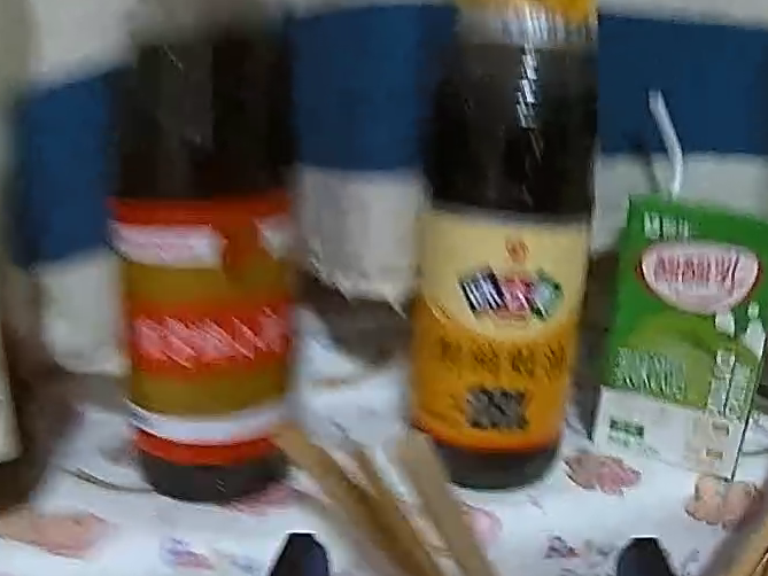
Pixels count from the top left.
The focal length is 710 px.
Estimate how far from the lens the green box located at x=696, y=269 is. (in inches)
10.4 inches

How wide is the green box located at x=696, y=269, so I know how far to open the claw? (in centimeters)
6.3 centimeters

